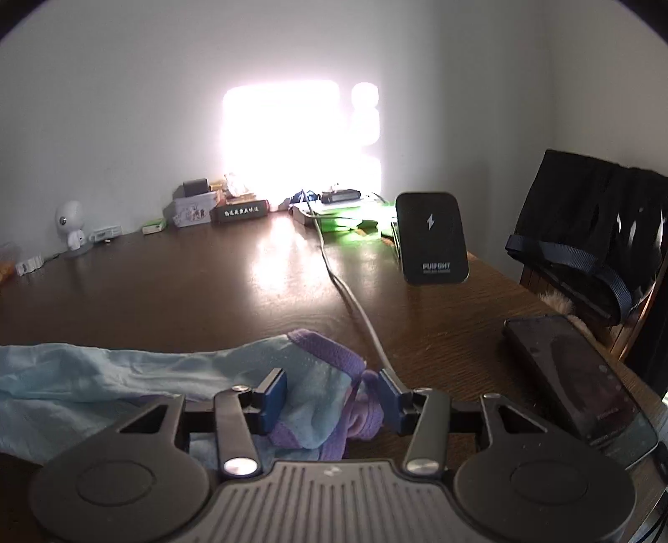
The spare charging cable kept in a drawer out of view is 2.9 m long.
please estimate depth for the dark phone at (580, 384)
In m, please. Answer in JSON.
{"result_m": 0.151}
is the point at (150, 495) more distant from the lens than the point at (294, 42)
Answer in JSON.
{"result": false}
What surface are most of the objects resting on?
A dark brown wooden table
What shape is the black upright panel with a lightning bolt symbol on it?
Rectangle with rounded corners
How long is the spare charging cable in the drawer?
2.9 m
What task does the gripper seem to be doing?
Handling a piece of fabric
